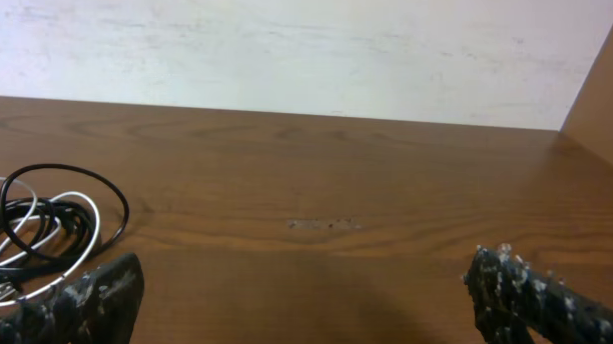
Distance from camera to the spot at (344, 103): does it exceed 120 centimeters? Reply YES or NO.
NO
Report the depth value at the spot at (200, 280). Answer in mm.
288
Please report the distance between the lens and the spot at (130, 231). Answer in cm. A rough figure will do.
33
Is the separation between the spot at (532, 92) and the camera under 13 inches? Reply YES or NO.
NO
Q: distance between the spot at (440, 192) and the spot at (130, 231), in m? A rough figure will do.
0.38
